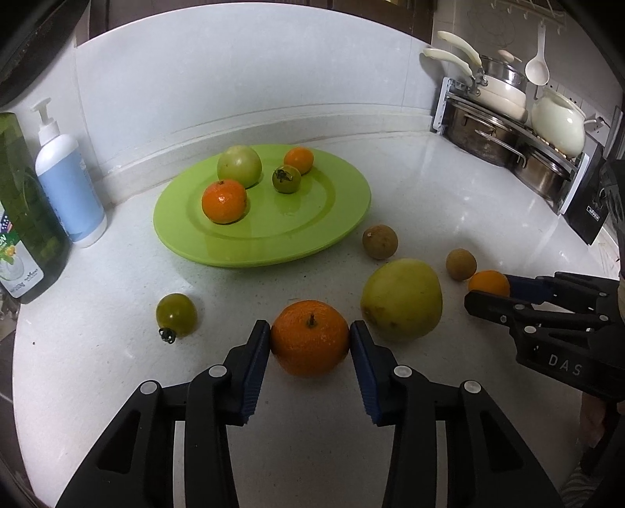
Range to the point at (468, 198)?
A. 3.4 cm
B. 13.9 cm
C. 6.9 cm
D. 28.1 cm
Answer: D
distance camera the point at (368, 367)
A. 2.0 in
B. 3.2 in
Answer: B
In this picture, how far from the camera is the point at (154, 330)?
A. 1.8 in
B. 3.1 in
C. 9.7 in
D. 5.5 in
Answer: D
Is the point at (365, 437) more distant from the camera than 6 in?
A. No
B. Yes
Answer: A
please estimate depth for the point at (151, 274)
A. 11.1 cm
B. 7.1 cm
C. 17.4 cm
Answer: C
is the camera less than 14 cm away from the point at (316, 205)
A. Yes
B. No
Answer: B
